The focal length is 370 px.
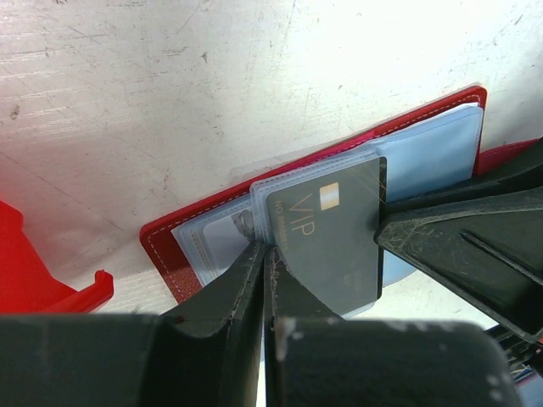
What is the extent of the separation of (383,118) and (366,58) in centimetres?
2.8

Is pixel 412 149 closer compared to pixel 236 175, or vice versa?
pixel 236 175

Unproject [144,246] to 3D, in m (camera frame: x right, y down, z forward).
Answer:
(-0.048, 0.016, 0.139)

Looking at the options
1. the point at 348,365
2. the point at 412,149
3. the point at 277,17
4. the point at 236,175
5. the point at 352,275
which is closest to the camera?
the point at 348,365

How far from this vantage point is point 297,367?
30 mm

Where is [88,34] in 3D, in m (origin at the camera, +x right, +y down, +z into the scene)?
(-0.048, -0.045, 0.098)

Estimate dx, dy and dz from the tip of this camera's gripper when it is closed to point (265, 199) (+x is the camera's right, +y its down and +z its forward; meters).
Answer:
(0.001, -0.020, -0.007)

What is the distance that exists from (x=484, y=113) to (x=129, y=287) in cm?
17.6

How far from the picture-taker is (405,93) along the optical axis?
0.149 meters

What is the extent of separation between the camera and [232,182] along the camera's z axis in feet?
0.460

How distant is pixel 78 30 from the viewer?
0.096 m

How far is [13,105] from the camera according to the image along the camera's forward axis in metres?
0.100

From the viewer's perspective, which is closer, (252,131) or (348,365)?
(348,365)

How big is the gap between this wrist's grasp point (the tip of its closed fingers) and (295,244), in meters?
0.016

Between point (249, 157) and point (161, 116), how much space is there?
0.035 metres

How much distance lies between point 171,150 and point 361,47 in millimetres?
76

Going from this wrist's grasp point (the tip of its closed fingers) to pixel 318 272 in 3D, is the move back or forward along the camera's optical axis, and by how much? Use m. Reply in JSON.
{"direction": "forward", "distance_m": 0.023}

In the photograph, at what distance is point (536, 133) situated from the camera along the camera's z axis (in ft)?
0.654

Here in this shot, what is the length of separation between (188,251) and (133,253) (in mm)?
21

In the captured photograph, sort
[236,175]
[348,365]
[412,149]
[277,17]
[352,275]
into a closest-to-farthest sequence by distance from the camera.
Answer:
[348,365] → [277,17] → [236,175] → [412,149] → [352,275]

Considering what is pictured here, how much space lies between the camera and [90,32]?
0.098 m

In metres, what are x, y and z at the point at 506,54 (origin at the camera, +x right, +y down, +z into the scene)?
(0.103, -0.066, 0.159)

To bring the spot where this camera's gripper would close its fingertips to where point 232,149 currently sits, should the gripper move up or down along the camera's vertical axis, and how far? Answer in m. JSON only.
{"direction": "up", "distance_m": 0.038}

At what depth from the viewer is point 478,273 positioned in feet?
0.518

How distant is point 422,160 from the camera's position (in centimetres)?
16.5

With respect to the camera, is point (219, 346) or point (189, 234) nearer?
point (219, 346)

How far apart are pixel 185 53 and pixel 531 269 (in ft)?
0.525
